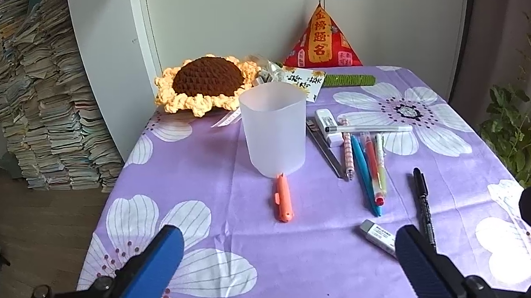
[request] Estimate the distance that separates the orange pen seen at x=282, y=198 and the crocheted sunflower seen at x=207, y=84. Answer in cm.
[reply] 24.7 centimeters
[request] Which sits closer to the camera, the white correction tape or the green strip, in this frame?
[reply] the white correction tape
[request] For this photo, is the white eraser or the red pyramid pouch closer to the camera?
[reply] the white eraser
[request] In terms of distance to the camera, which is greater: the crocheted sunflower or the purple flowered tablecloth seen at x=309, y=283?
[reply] the crocheted sunflower
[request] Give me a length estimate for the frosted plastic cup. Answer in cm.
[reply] 11.1 centimeters
